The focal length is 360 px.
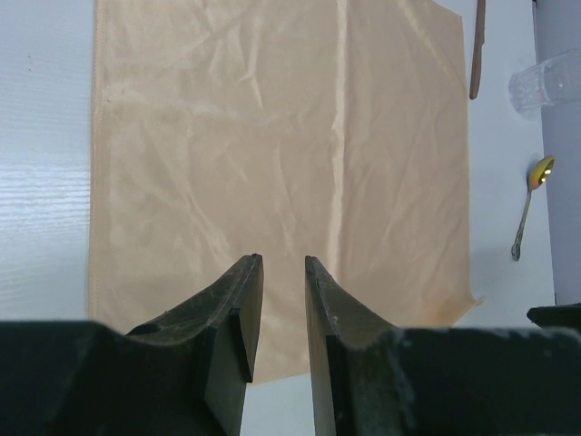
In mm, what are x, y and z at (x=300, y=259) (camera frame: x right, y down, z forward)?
(7, 40, 373)

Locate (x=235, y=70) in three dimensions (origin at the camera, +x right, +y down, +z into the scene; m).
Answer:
(-0.057, -0.146, 0.343)

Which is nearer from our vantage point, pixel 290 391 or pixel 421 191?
pixel 290 391

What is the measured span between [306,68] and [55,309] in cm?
32.5

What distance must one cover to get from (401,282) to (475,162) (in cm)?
24.1

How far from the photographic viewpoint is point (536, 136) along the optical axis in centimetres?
65.3

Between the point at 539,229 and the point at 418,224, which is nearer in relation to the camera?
the point at 418,224

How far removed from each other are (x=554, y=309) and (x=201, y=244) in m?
0.372

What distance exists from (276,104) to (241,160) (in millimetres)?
74

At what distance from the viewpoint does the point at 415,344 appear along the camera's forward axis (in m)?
0.032

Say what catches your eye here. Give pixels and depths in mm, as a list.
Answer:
- cloth (272, 154): 360 mm

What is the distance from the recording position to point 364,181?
16.67 inches

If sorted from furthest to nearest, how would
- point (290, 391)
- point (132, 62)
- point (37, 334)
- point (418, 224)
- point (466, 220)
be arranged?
point (466, 220) → point (418, 224) → point (290, 391) → point (132, 62) → point (37, 334)

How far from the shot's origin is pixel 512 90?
1.990ft

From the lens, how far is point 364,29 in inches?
17.10

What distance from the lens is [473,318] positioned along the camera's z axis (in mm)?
523

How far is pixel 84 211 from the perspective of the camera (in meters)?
0.272

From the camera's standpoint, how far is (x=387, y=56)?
453 mm
